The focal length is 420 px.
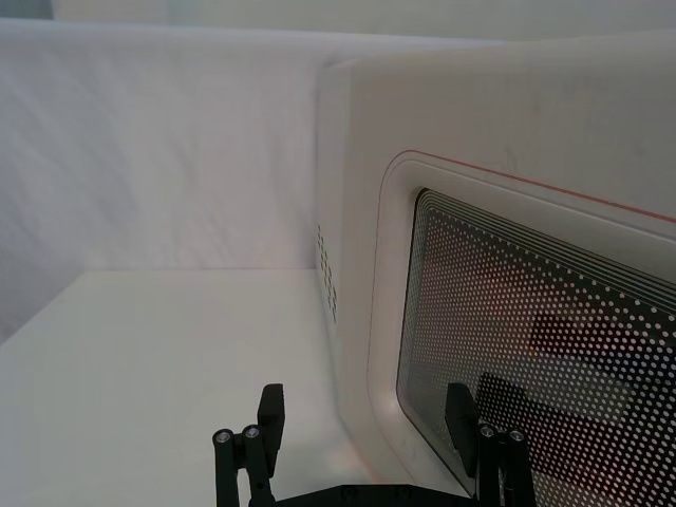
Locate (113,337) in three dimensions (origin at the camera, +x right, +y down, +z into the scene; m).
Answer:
(-0.229, 0.084, 0.417)

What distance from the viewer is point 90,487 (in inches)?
10.67

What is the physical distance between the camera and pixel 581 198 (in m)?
0.111

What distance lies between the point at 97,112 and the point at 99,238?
15.9 cm

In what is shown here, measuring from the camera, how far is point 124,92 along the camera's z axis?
471 millimetres

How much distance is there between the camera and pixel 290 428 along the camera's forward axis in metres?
0.325

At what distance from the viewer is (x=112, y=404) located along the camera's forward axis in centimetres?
33.7

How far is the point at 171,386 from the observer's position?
1.181ft

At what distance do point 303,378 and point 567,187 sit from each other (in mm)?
310

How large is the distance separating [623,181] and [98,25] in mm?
524

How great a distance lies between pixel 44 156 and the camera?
49.1 cm

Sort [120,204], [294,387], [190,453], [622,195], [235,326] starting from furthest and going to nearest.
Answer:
1. [120,204]
2. [235,326]
3. [294,387]
4. [190,453]
5. [622,195]

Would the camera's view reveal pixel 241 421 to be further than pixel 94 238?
No

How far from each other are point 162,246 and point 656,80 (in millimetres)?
555

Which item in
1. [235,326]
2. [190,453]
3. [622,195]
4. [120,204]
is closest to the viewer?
[622,195]

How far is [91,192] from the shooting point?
0.514m

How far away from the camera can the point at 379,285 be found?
23.4 centimetres

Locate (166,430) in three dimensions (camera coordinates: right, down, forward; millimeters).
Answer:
(-134, 135, 317)

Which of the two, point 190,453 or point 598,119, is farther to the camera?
point 190,453

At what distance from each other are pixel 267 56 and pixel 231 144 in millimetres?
109

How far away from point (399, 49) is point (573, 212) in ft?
1.449

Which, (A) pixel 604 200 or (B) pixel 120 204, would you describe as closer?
(A) pixel 604 200

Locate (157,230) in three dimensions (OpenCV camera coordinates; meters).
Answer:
(-0.239, -0.030, 0.544)
